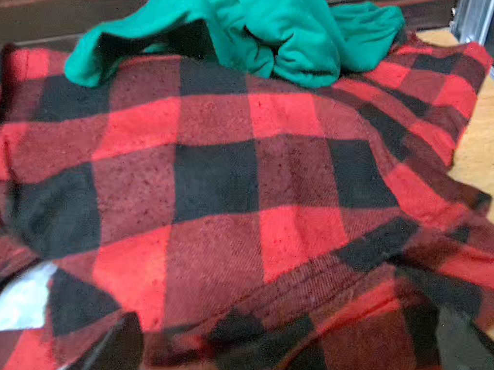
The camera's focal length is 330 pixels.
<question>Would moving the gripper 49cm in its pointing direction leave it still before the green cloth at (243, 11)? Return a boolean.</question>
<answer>false</answer>
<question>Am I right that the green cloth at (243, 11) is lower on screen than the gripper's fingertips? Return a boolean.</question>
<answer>false</answer>
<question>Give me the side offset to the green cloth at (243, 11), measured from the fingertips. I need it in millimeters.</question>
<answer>left by 26mm</answer>
